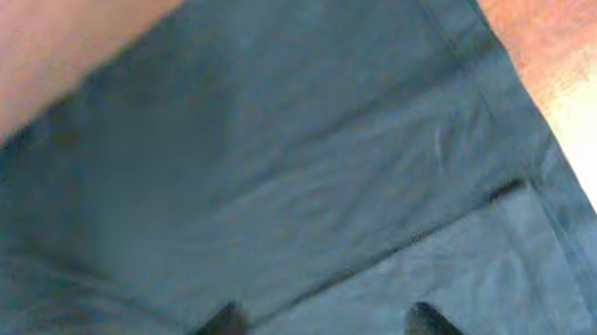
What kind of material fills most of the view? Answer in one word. Fabric
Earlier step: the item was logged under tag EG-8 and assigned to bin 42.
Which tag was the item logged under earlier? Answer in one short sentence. The item was logged under tag EG-8.
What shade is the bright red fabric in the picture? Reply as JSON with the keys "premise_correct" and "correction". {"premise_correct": false, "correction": "The fabric is a dark blue-grey, not bright red."}
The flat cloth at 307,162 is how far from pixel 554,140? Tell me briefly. roughly 6.4 inches
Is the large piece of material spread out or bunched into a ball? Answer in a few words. Spread out, with slight wrinkles
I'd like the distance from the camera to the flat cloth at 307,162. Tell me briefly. Roughly 11.8 inches from the viewpoint.
